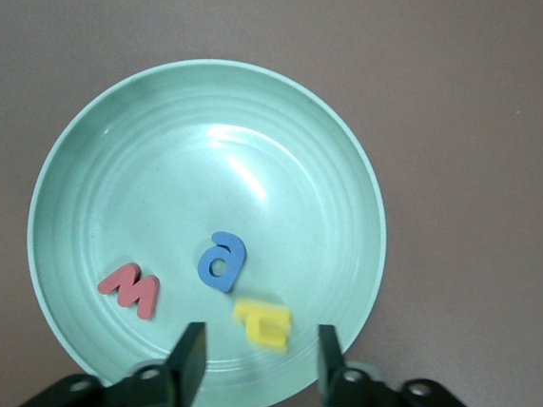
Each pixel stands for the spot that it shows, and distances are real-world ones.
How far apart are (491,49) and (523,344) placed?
191 mm

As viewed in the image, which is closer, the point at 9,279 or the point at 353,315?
the point at 353,315

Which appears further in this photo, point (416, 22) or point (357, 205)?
point (416, 22)

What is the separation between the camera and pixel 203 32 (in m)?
0.240

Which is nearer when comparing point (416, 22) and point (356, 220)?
point (356, 220)

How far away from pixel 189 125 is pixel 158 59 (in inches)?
1.94

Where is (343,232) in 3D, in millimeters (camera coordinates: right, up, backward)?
(44, -18, -222)

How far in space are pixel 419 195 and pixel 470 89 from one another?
0.251 ft

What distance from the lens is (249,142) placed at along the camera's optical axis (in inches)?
9.12

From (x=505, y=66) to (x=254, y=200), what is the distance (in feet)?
0.607

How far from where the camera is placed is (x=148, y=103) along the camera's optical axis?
8.80 inches

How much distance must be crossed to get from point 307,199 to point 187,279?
0.088m

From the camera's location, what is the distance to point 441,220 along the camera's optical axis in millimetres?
230

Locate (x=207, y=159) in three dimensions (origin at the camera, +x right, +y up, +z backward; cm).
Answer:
(-3.9, 2.7, -23.1)

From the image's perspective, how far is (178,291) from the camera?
0.226 m

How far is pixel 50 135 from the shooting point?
0.238 meters

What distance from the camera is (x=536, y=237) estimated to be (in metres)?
0.228

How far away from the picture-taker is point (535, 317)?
0.740 ft

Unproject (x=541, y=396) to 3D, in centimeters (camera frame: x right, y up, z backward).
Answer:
(17.2, -12.2, -22.3)

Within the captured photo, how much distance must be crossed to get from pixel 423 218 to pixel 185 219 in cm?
14.9

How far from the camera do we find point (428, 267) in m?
0.229
